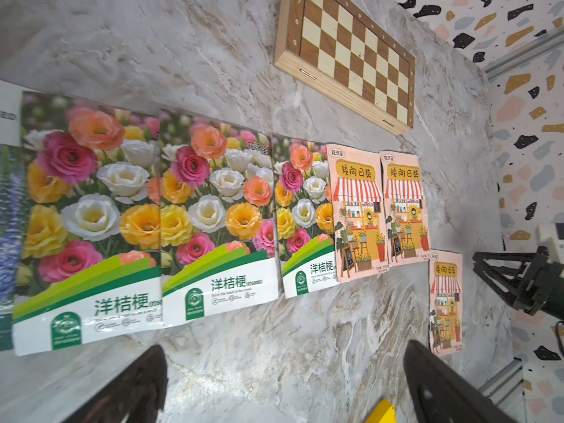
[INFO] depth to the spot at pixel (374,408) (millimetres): 313
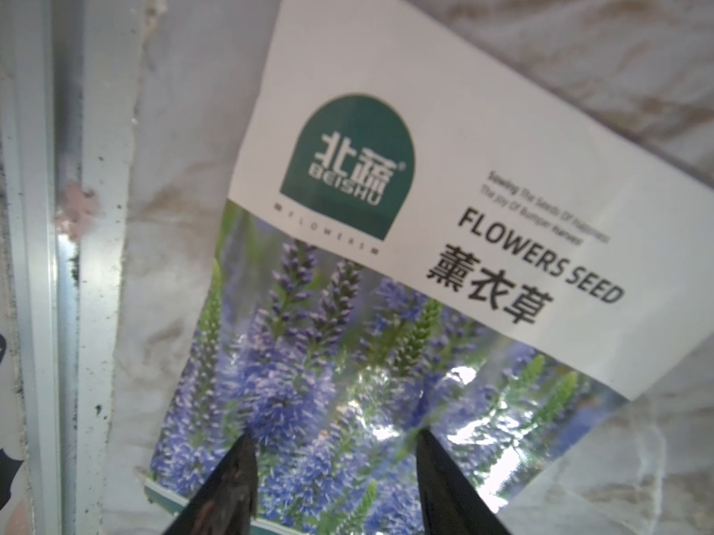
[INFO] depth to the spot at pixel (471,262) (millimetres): 70
